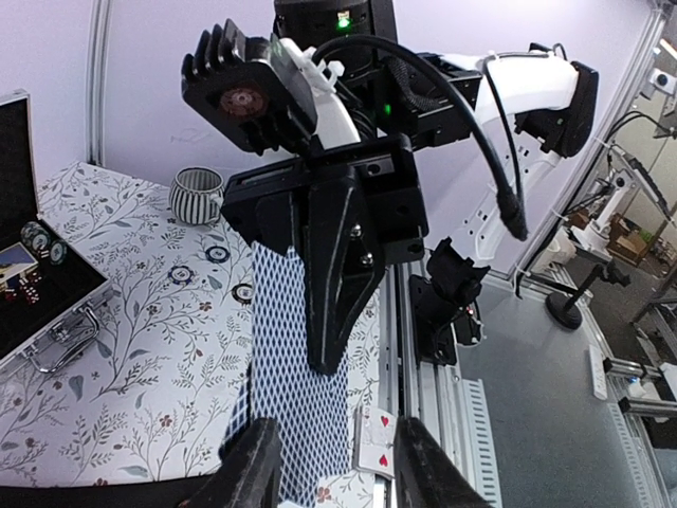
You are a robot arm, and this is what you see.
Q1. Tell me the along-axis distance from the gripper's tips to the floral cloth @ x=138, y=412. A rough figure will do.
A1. ~15 centimeters

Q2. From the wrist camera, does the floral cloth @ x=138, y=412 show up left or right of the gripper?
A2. left

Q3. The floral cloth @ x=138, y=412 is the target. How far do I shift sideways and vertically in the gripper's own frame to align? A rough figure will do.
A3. 22 centimeters to the left, then 21 centimeters down

